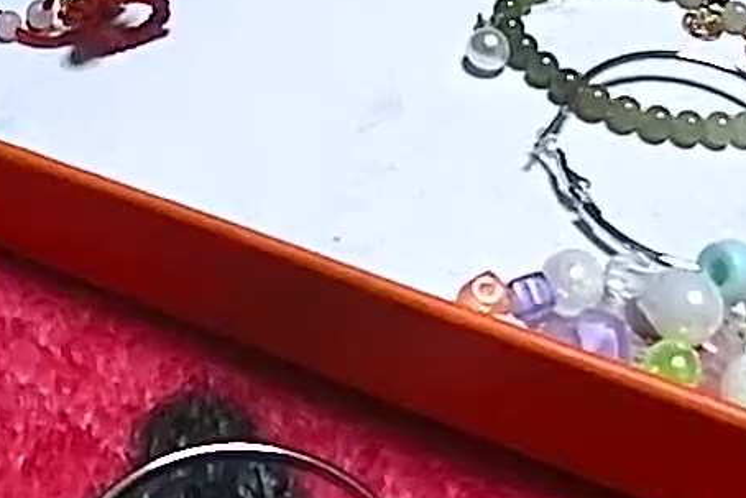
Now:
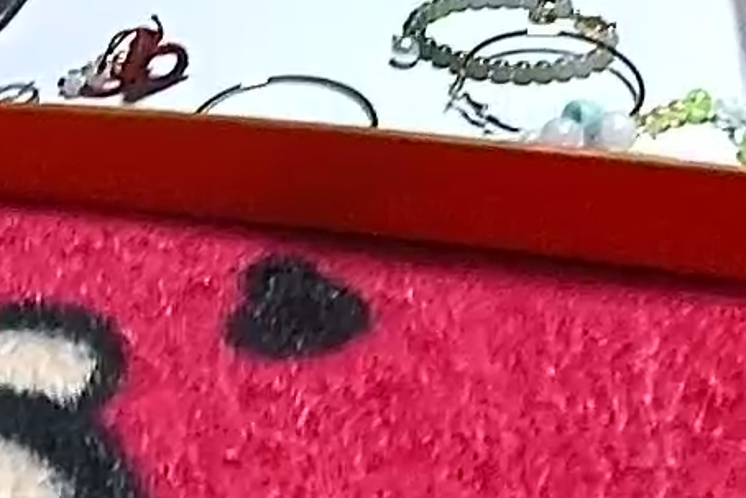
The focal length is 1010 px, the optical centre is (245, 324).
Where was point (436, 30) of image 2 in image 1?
[542, 21]
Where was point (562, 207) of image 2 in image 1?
[655, 456]
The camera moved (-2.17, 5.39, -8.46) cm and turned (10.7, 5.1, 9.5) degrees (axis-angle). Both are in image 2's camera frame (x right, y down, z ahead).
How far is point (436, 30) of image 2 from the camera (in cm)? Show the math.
Same point in image 1: (542, 21)
Lens distortion: too large to triangulate
Depth by eye ≈ 28.0 cm
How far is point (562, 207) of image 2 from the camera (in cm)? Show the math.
Same point in image 1: (655, 456)
Lens distortion: too large to triangulate
Depth by eye ≈ 19.9 cm
